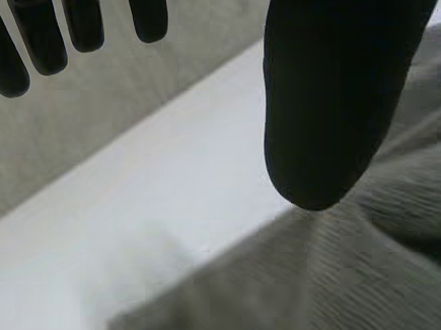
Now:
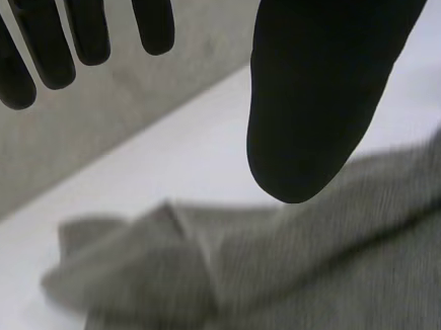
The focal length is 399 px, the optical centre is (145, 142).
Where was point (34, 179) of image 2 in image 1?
[68, 151]
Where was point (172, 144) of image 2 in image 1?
[211, 111]
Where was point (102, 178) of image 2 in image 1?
[138, 149]
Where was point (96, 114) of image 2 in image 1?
[128, 82]
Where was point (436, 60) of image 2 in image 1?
out of view
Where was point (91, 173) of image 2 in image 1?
[126, 143]
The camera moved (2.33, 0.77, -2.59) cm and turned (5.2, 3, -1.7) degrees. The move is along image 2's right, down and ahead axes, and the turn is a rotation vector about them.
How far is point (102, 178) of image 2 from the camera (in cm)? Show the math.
In image 1: (138, 149)
Lens distortion: small
With the camera's turn undone = (138, 149) rotated by (-5.2, -3, 1.7) degrees = (116, 185)
Disparity in x = 116 - 102 = 14 px
Pixels from centre = 116 - 145 = -29 px
Depth = (focal length × move right - pixels from centre × move ahead) / disparity = (399 × 2.33 - (-29) × (-2.59)) / 14 = (929.67 - 75.11) / 14 = 854.56 / 14 = 61.0 cm
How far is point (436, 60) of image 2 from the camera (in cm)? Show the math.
In image 1: out of view, so can't triangulate
Depth by eye ≈ 53.0 cm
